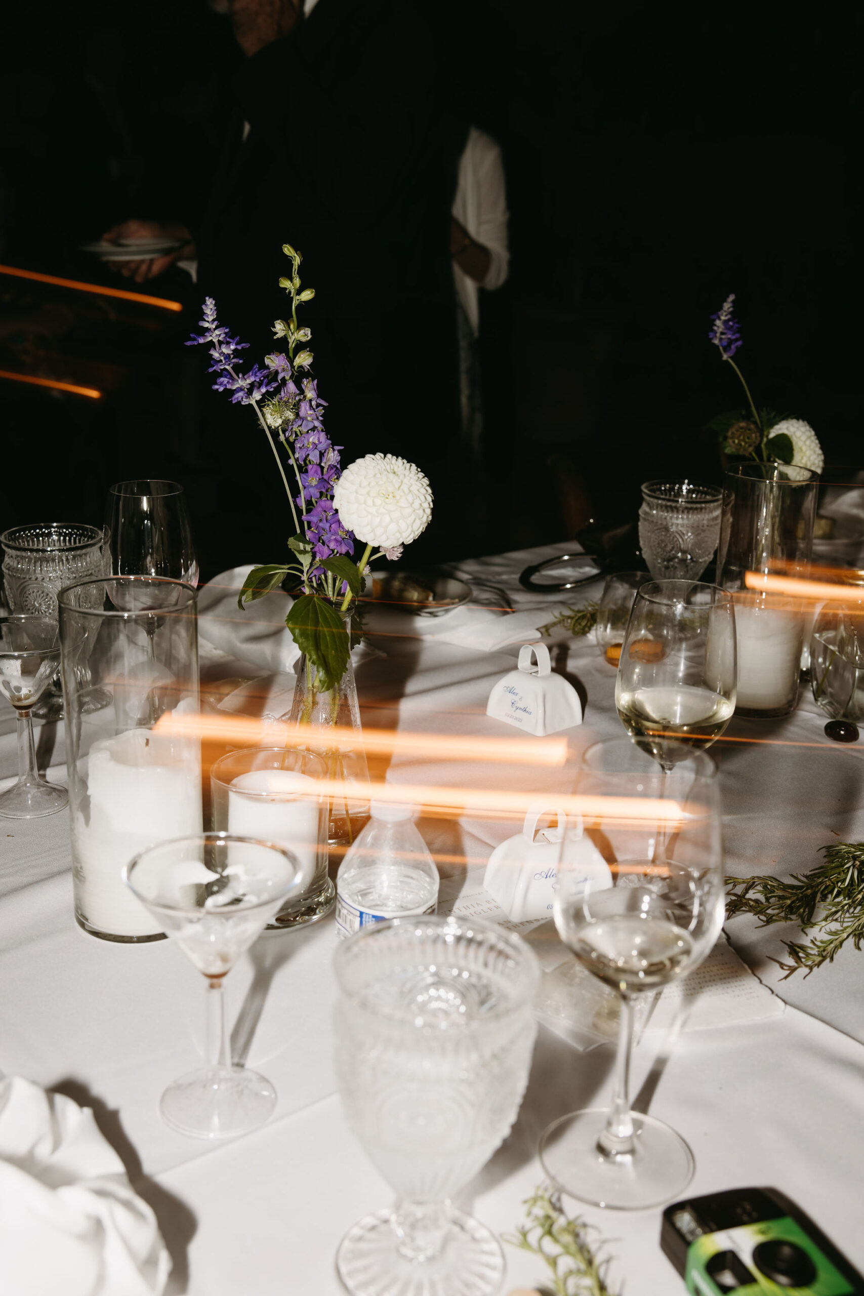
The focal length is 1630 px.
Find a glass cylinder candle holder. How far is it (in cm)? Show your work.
Pixel: (126, 737)
Edges: (118, 940), (133, 577)
Size in pixels = √((133 − 118)² + (940 − 577)²) = 363 px
Real size ≈ 20.2 cm
Distance from the camera = focal length × real size / size in pixels = 1630 × 20.2 / 363 = 90.7 cm
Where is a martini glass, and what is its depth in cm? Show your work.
Pixel: (214, 941)
Edges: (211, 832), (219, 1135)
Size in pixels = √((219 − 211)² + (1135 − 832)²) = 303 px
Real size ≈ 14.7 cm
Distance from the camera = focal length × real size / size in pixels = 1630 × 14.7 / 303 = 79.1 cm
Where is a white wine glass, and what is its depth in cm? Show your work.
Pixel: (638, 953)
Edges: (610, 1206), (653, 762)
Size in pixels = √((653 − 610)² + (1206 − 762)²) = 446 px
Real size ≈ 21.0 cm
Distance from the camera = focal length × real size / size in pixels = 1630 × 21.0 / 446 = 76.7 cm
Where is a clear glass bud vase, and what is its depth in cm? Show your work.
Pixel: (341, 752)
Edges: (346, 617), (354, 840)
Size in pixels = √((354 − 346)² + (840 − 617)²) = 223 px
Real size ≈ 13.6 cm
Distance from the camera = focal length × real size / size in pixels = 1630 × 13.6 / 223 = 99.4 cm
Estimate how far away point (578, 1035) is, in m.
0.840
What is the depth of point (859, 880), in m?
0.968
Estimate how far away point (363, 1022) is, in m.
0.669
